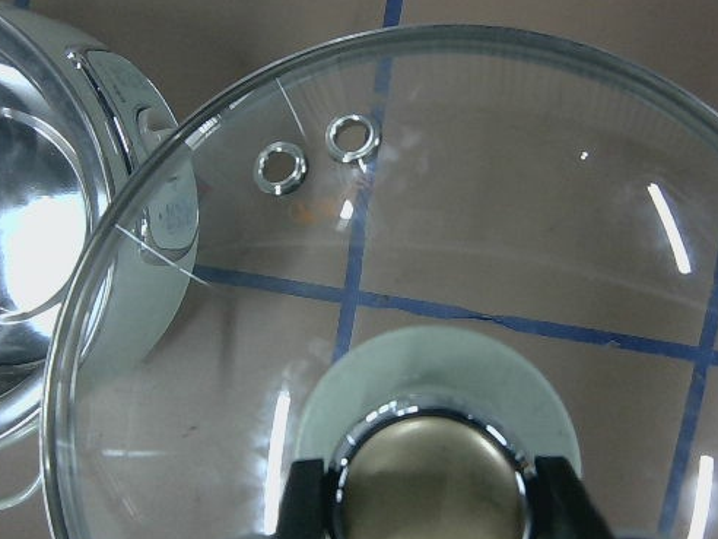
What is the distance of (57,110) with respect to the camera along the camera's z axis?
0.327 metres

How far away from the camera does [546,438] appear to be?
162 mm

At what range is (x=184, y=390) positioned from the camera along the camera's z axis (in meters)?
0.416

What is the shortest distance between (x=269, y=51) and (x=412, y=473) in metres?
0.351

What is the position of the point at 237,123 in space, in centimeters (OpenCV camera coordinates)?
(-3.9, -4.7, 21.5)

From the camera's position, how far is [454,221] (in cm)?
41.7

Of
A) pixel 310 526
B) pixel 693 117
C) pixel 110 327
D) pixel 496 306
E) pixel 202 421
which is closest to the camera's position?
pixel 310 526

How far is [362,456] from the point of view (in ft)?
0.475

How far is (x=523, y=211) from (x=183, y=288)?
212mm

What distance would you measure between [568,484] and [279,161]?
0.149 m

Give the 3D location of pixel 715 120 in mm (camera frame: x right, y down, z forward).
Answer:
(102, -43, 188)

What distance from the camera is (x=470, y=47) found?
7.92 inches

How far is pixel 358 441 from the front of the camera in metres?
0.146

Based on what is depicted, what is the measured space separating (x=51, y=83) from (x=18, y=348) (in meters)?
0.182

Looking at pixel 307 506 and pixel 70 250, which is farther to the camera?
pixel 70 250

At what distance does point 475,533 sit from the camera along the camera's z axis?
139 mm

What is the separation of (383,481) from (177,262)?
12.4 cm

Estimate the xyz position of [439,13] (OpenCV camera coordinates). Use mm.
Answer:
(51, -162, 421)

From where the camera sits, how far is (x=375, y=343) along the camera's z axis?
0.171 metres

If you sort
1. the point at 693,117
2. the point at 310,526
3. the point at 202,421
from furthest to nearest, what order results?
the point at 202,421
the point at 693,117
the point at 310,526

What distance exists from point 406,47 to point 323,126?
4.4 centimetres

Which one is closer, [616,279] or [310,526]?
[310,526]

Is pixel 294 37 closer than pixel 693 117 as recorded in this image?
No
